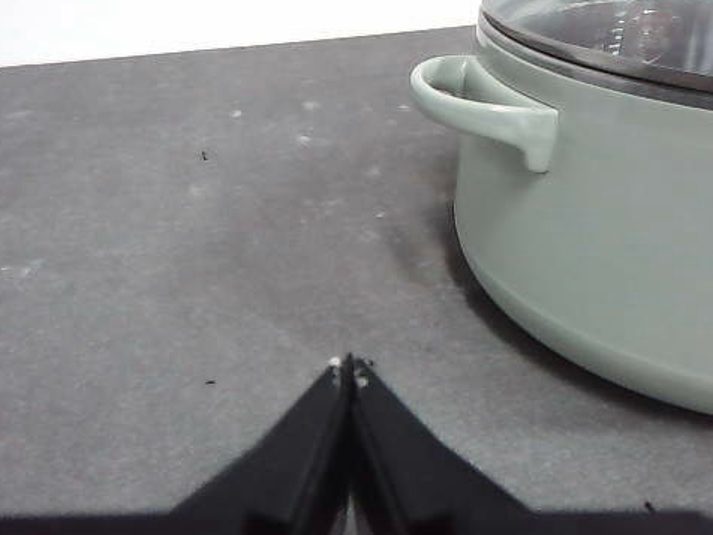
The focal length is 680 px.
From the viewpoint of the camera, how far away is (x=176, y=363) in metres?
0.32

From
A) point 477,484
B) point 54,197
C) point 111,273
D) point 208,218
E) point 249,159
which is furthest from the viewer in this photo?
point 249,159

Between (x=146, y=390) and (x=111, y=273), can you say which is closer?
(x=146, y=390)

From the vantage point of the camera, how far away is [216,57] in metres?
0.71

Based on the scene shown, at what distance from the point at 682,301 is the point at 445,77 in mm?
131

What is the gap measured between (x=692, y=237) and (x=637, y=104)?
0.05 meters

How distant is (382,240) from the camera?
1.316 feet

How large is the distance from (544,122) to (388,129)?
0.30m

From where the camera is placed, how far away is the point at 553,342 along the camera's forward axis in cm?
28.3

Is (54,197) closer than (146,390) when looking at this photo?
No

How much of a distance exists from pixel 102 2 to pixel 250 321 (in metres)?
0.50

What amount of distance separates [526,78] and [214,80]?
0.46 meters

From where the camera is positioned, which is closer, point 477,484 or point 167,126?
point 477,484

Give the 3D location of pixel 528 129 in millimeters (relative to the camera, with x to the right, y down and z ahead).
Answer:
(61, -49, 242)

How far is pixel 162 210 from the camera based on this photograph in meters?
0.44

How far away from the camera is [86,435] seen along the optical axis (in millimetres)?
284

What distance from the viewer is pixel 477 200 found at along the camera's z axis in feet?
0.99

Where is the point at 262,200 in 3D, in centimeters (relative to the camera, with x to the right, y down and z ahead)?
(-6.2, -4.5, 44.6)

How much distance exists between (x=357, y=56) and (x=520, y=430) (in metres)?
0.51

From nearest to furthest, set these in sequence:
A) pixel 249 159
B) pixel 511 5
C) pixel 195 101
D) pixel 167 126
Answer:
pixel 511 5, pixel 249 159, pixel 167 126, pixel 195 101

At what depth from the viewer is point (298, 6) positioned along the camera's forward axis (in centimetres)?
74.0

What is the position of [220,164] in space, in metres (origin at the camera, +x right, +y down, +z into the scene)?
(-0.099, -0.076, 0.494)

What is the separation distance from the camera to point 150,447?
0.911ft
